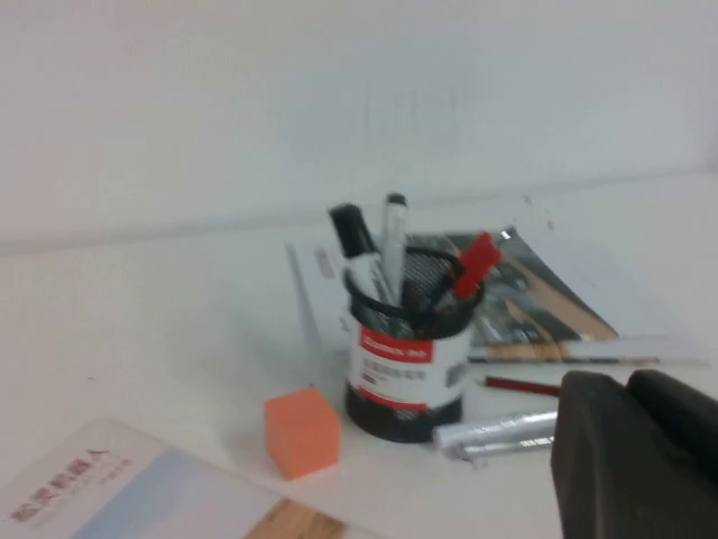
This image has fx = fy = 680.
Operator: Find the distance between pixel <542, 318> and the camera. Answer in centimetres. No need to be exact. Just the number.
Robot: 61
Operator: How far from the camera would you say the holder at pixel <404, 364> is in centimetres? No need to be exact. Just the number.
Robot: 44
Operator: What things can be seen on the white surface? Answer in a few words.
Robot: Cup of markers, orange block, loose pens, printed sheets or books
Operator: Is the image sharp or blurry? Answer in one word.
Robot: Blurry
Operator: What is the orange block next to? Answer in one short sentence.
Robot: The orange block is next to the black cup with a white and red label.
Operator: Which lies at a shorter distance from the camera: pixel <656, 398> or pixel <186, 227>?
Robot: pixel <656, 398>
